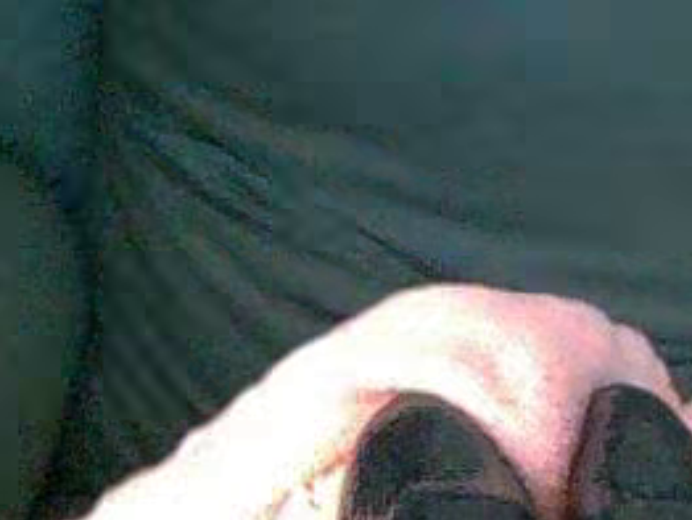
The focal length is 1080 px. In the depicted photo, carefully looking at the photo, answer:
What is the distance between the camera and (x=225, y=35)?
0.593 m

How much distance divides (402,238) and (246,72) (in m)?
0.121

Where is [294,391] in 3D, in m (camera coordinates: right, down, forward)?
(-0.006, 0.016, 0.128)

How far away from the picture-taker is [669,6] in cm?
57.0

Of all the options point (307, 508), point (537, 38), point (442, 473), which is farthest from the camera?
point (537, 38)

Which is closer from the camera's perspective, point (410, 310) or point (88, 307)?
point (410, 310)

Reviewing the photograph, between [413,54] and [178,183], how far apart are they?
150mm

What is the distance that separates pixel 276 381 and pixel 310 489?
0.022 m

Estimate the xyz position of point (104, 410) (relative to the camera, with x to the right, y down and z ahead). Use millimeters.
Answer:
(-139, 89, 632)

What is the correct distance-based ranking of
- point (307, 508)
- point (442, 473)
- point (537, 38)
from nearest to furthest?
1. point (442, 473)
2. point (307, 508)
3. point (537, 38)

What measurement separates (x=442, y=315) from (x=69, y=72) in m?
0.569

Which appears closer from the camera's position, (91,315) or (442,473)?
(442,473)

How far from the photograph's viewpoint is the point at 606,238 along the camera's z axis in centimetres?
60.2

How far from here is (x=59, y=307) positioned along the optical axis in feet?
2.023

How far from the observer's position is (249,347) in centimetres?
60.4

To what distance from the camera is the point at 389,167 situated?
0.589m

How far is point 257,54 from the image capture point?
589mm

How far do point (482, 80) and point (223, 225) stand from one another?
0.531 feet

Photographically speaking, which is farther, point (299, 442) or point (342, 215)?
point (342, 215)

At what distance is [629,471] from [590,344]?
0.112 ft

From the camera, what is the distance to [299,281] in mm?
600

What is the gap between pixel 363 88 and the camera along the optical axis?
22.86 inches

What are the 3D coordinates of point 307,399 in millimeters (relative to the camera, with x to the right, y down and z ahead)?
(-4, 16, 125)
